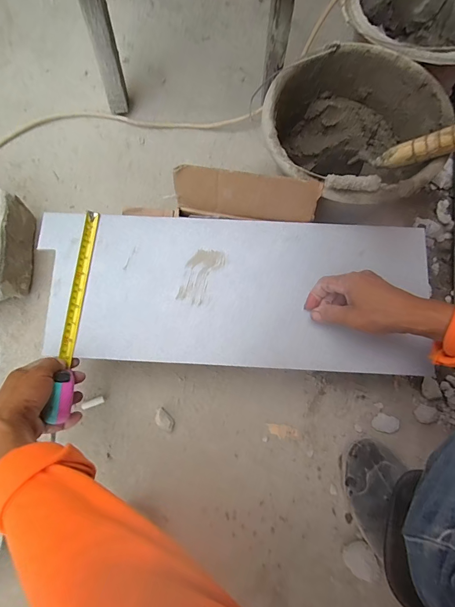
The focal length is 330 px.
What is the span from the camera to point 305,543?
1.666ft

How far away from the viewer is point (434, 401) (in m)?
0.560

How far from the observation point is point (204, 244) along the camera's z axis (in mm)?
514

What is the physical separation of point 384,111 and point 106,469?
0.781 metres

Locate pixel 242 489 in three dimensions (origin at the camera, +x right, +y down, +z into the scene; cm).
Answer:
(2.4, 29.7, 53.1)

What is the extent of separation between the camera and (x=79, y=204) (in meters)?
0.685

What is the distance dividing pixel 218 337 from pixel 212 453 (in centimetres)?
20.5

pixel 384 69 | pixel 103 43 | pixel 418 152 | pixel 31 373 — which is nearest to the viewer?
pixel 31 373

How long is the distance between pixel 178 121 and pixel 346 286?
0.564 meters

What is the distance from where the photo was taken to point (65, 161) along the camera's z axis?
71.5 centimetres

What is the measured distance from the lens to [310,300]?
0.481 metres

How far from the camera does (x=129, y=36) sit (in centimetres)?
82.8

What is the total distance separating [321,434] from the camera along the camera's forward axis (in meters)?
0.555

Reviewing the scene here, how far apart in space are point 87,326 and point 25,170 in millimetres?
446

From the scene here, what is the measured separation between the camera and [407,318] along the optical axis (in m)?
0.381

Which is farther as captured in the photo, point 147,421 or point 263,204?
point 147,421

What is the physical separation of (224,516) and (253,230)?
447 mm

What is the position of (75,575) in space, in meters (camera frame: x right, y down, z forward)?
(-0.108, 0.192, 0.236)

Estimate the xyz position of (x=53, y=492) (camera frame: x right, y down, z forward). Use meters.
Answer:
(-0.151, 0.164, 0.290)

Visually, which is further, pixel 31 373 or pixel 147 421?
pixel 147 421

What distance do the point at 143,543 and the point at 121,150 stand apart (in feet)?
2.361

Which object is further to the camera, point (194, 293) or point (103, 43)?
point (103, 43)

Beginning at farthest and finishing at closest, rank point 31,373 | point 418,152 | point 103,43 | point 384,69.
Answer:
point 103,43
point 384,69
point 418,152
point 31,373
